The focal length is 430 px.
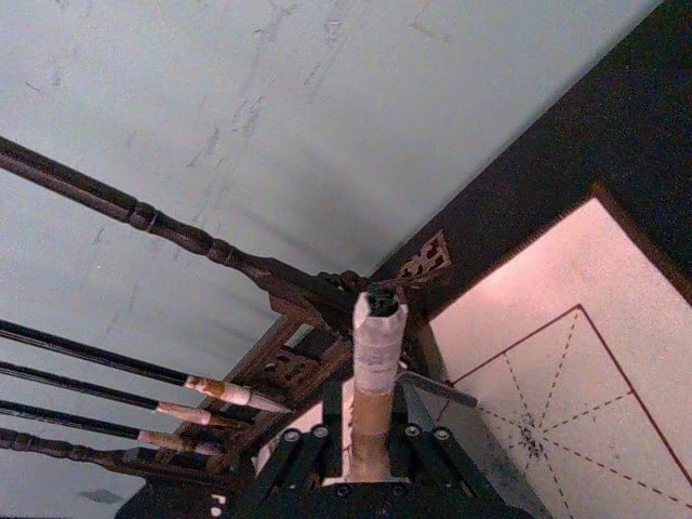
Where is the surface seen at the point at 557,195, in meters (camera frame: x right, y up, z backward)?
(0.134, 0.041, -0.265)

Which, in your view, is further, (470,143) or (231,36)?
(470,143)

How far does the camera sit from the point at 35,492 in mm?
717

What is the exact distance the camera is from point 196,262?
38.3cm

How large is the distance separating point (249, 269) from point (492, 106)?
20.8 cm

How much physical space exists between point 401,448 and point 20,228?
1.159 feet

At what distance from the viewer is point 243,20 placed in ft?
0.825

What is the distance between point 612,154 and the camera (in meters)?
0.245

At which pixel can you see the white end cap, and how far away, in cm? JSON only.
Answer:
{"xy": [378, 330], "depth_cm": 12.0}

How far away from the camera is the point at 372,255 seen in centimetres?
39.6

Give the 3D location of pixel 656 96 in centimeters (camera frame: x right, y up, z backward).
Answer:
(17.6, 9.2, -23.7)

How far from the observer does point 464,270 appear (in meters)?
0.306

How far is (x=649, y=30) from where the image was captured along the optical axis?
259 millimetres

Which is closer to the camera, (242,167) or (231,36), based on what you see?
(231,36)

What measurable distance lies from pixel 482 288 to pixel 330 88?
0.551ft

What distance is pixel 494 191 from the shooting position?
1.030 feet

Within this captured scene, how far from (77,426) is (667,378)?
0.349 meters

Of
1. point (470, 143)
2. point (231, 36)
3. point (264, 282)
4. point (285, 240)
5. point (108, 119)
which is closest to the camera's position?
point (264, 282)
